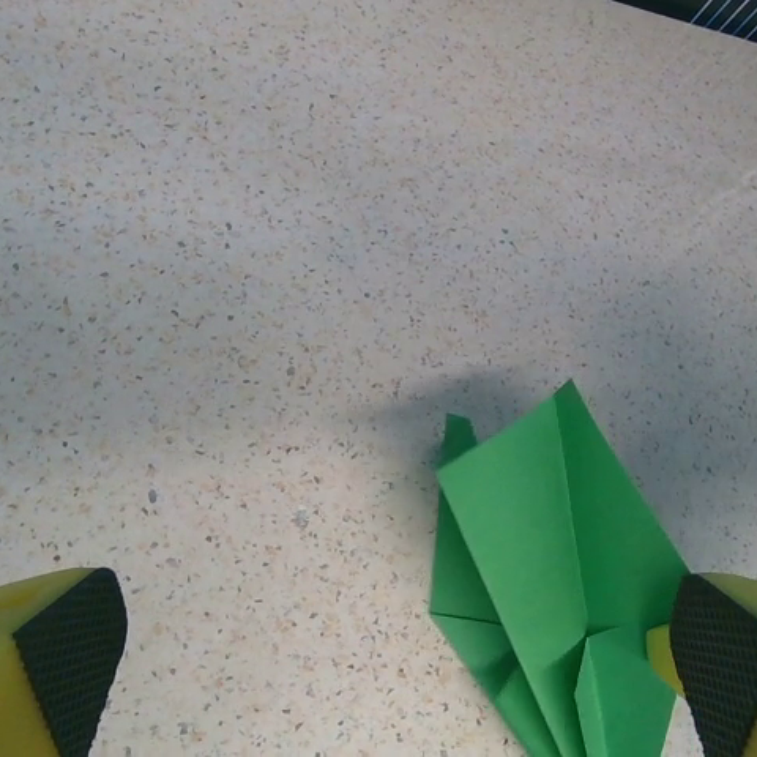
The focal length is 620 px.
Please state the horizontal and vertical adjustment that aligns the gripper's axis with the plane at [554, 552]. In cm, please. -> Right 6.8 centimeters / down 11.3 centimeters.
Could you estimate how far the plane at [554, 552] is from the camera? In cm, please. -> 26.3 centimeters.
